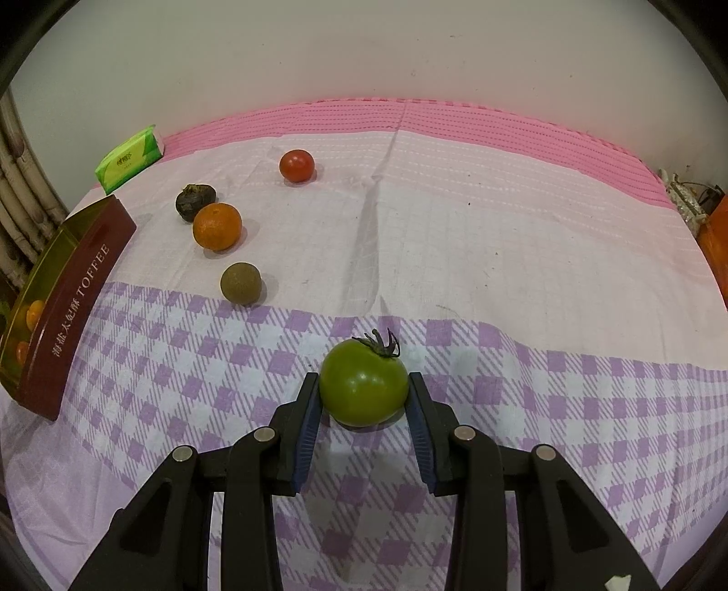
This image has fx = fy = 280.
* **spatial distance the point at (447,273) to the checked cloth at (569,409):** 0.105 m
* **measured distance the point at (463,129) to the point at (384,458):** 0.356 m
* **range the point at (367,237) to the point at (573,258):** 0.155 m
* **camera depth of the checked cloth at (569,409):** 0.110 m
